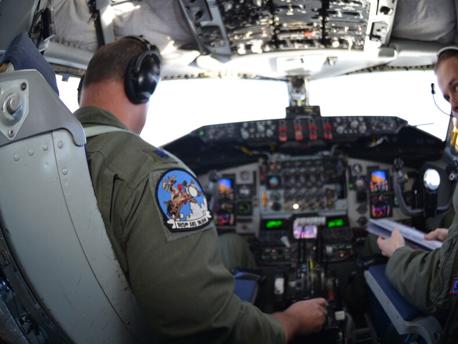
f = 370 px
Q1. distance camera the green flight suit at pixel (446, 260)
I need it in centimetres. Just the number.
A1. 81.2

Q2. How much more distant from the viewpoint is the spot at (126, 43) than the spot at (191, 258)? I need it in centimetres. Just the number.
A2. 18.0

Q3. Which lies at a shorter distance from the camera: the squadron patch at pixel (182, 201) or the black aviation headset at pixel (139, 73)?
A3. squadron patch

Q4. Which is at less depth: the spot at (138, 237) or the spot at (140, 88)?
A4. spot at (138, 237)

